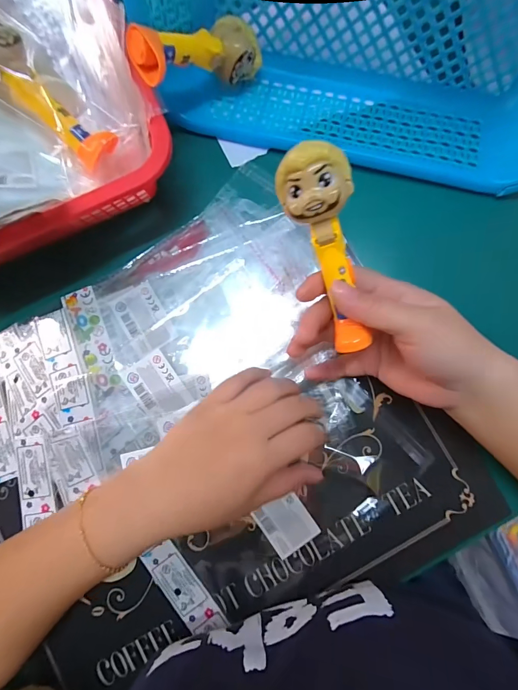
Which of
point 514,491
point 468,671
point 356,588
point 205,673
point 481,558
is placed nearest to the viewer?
point 468,671

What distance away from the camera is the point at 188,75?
316 mm

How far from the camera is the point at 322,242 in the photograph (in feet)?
0.668

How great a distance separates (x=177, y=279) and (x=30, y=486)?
8.45 inches

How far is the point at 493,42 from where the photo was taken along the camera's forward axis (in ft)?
0.895

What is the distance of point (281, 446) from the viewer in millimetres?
233

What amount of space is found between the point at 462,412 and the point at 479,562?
0.710 m

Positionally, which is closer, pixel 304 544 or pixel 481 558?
pixel 304 544

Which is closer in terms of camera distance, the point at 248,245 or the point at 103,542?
the point at 103,542

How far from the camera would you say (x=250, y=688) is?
0.191 metres

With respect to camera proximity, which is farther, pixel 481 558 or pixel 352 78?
pixel 481 558

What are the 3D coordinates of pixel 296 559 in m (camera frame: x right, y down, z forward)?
(0.031, 0.174, 0.275)

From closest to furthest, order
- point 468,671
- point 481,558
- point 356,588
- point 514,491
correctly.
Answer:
point 468,671 → point 356,588 → point 514,491 → point 481,558

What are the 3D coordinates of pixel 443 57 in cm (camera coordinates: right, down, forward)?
(15.9, -24.7, 29.0)

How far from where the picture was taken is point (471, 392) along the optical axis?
0.225m

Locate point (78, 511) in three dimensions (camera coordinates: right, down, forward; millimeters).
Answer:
(-121, 112, 229)

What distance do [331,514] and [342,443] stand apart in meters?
0.057

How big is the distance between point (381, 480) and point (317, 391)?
0.087 meters

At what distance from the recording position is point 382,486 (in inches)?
10.92

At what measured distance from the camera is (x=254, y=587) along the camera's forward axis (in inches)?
10.82

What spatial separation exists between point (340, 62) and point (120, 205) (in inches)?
9.52

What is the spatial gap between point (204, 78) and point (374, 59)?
0.157 metres

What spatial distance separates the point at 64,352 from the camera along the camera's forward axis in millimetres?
295
